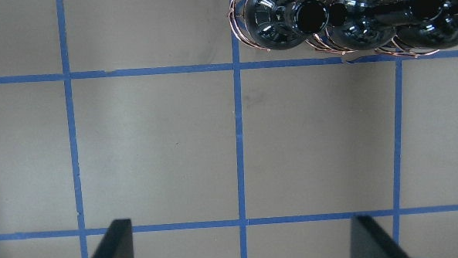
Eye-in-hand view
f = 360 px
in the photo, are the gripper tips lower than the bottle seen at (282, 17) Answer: Yes.
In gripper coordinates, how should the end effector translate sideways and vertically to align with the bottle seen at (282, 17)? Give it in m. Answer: 0.047 metres to the right, 0.105 metres up.
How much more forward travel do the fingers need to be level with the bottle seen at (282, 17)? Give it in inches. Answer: 6.3 inches.
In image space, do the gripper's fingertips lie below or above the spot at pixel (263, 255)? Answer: Above.
